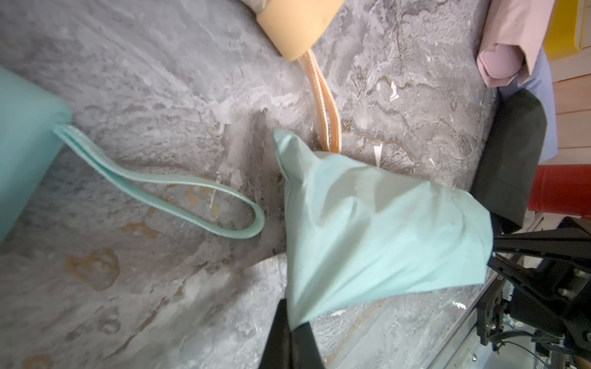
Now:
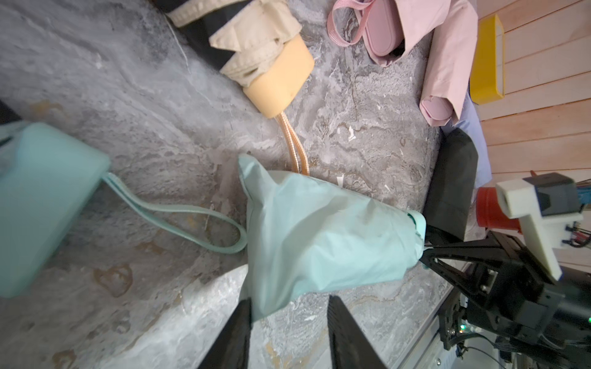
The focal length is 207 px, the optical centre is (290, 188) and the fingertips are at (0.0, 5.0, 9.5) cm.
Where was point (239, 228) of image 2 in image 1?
[253, 207]
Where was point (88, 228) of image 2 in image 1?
[54, 203]
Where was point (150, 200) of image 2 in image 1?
[137, 168]
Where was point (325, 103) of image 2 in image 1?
[363, 48]
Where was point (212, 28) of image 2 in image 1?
out of view
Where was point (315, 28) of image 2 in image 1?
out of view
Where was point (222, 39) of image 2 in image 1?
out of view
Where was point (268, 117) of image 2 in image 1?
[290, 59]
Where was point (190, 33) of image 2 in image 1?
out of view
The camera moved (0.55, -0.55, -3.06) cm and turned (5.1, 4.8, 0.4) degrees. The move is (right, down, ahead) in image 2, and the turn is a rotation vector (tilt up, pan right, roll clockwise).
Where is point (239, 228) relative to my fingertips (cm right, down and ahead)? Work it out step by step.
Same point in image 1: (253, 207)
Lens distortion: small
With the camera's turn undone = (253, 207) rotated by (-5.1, -4.8, -0.4) degrees = (234, 227)
Disparity in x = 234 - 239 = -5 px, too small to triangulate
Depth by eye ≈ 13.1 cm
Right of the camera ≈ -3.2 cm
Down from the camera ≈ 2.3 cm
From the fingertips = (right, down, depth) - fingertips = (-3.2, 2.3, 13.1) - (0.0, 5.0, 9.5) = (-3.2, -2.7, 3.6) cm
Would closing now pinch that exact spot? no
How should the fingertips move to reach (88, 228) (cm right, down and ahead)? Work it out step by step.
Same point in image 1: (54, 203)
Lens distortion: small
With the camera's turn undone = (54, 203) rotated by (-5.1, -4.8, -0.4) degrees = (7, 226)
Disparity in x = 7 - 88 = -81 px
Pixels from centre = 7 - 290 = -283 px
Depth = (focal length * move right - pixels from centre * move ahead) / disparity = (207 * 0.55 - (-283) * (-3.06)) / (-81) = (113.85 - 865.98) / (-81) = -752.13 / (-81) = 9.3 cm
Right of the camera ≈ -9.0 cm
Down from the camera ≈ 1.6 cm
From the fingertips = (right, down, depth) - fingertips = (-9.0, 1.6, 9.3) - (0.0, 5.0, 9.5) = (-9.0, -3.4, -0.2) cm
Would closing now pinch that exact spot? no
